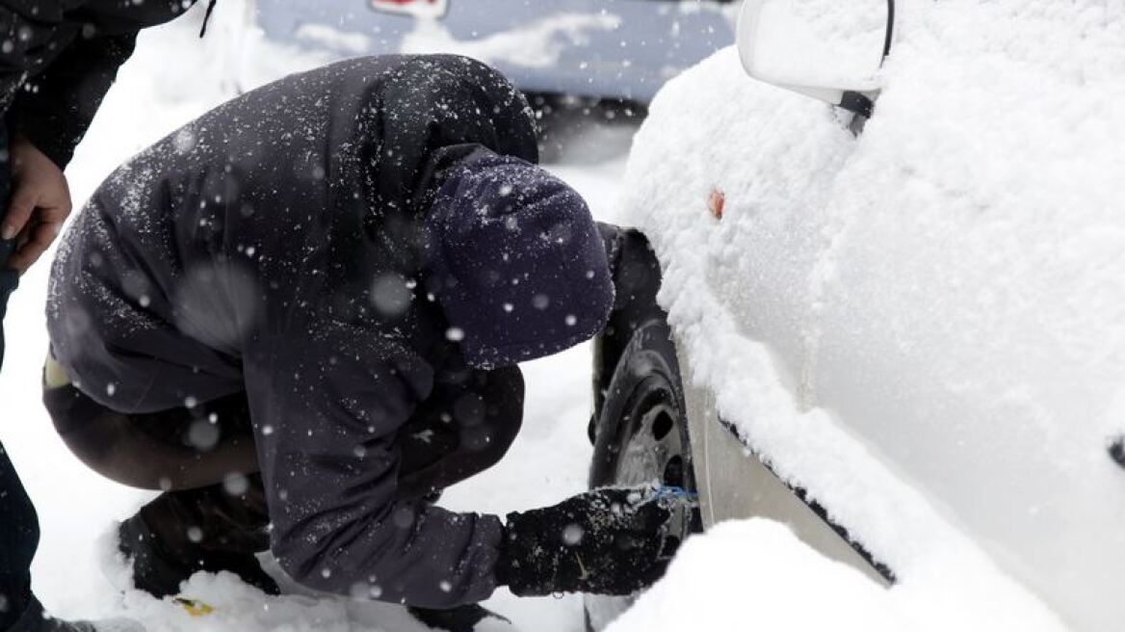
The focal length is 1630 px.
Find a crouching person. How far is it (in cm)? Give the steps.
Pixel: (336, 340)
Edge pixels: (129, 165), (638, 587)
Span in the image = √((638 − 129)² + (587 − 165)²) = 661 px
Actual span ≈ 89.0 cm
Depth = focal length × actual span / span in the image = 1630 × 89.0 / 661 = 219.5 cm
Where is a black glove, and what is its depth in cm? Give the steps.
Pixel: (587, 544)
Edge pixels: (496, 565), (665, 531)
Span in the image = √((665 − 496)² + (565 − 531)²) = 172 px
Actual span ≈ 23.8 cm
Depth = focal length × actual span / span in the image = 1630 × 23.8 / 172 = 225.5 cm
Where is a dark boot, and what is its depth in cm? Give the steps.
Pixel: (196, 539)
Edge pixels: (120, 549), (265, 530)
Span in the image = √((265 − 120)² + (549 − 530)²) = 146 px
Actual span ≈ 23.9 cm
Depth = focal length × actual span / span in the image = 1630 × 23.9 / 146 = 266.8 cm
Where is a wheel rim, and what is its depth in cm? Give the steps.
Pixel: (647, 464)
Edge pixels: (607, 624), (665, 379)
Span in the image = √((665 − 607)² + (624 − 379)²) = 252 px
Actual span ≈ 36.5 cm
Depth = focal length × actual span / span in the image = 1630 × 36.5 / 252 = 236.1 cm
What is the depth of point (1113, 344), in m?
1.563
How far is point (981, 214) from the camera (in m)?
1.696
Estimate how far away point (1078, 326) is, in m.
1.590
